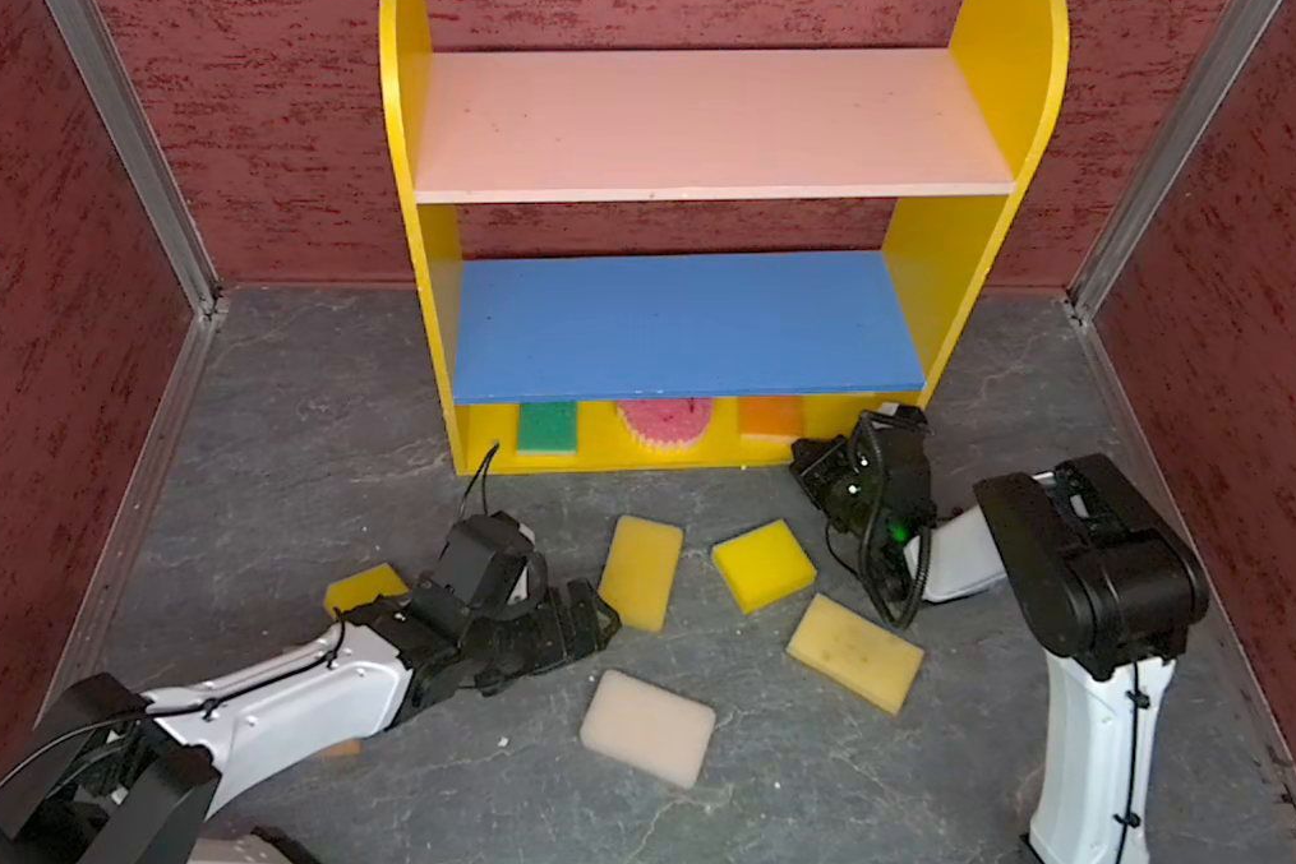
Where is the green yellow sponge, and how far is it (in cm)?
(545, 429), 106.1 cm
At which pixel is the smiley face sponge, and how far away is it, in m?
(674, 425), 1.036 m
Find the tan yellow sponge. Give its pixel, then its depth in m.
(874, 665), 0.891 m
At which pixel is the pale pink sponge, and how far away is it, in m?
(659, 734), 0.855 m
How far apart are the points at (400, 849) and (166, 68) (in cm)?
84.3
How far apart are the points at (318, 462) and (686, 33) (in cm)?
62.7
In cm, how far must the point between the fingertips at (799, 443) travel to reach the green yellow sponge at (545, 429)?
29.3
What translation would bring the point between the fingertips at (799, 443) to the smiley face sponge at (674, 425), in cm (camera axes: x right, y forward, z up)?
-14.6, -2.7, 2.2
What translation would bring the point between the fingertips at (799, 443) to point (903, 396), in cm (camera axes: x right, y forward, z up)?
9.5, -7.4, 5.6
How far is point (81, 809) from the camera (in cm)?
47.7
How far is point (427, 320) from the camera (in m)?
0.85
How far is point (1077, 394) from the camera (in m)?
1.14
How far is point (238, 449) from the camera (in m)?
1.07
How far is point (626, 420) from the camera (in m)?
1.06
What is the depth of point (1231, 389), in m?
1.00
